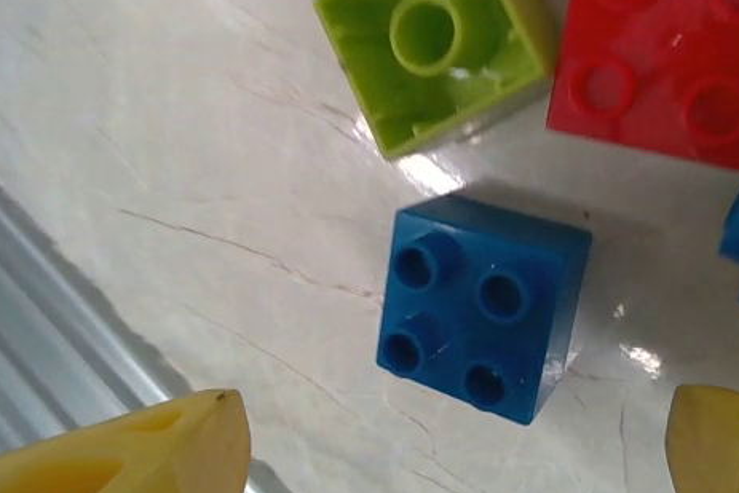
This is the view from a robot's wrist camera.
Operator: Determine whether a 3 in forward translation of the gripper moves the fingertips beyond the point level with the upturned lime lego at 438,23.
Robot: yep
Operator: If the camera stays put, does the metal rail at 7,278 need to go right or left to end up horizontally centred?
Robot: right
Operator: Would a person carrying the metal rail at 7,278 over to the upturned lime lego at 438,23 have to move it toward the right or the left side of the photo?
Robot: right
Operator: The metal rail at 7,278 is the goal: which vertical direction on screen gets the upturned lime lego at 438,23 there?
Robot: down
